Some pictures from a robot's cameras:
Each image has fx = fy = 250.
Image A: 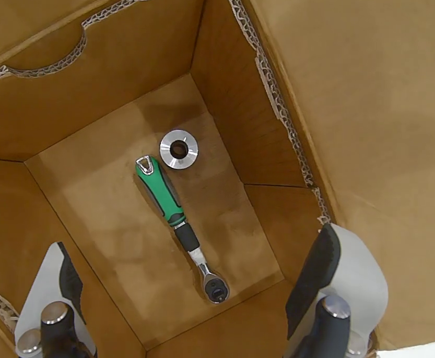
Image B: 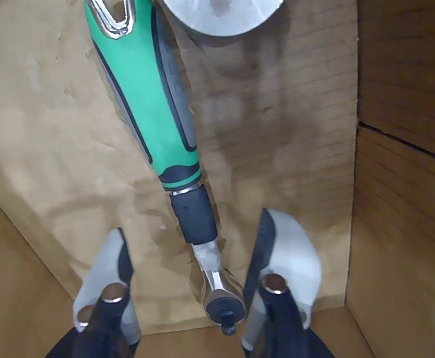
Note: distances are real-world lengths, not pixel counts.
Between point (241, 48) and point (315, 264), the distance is 10.1 cm.
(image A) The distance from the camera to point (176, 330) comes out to 31.2 cm.
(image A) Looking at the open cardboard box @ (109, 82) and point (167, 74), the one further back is point (167, 74).
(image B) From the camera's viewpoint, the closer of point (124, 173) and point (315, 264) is point (315, 264).
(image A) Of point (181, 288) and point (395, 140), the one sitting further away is point (181, 288).
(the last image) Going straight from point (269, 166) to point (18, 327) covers 18.4 cm.
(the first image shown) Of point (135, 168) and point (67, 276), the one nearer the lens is point (67, 276).
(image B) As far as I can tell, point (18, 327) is 13.7 cm from the camera.
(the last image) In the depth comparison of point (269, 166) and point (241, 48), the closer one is point (241, 48).
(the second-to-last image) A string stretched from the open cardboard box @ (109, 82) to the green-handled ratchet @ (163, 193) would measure 12.4 cm.
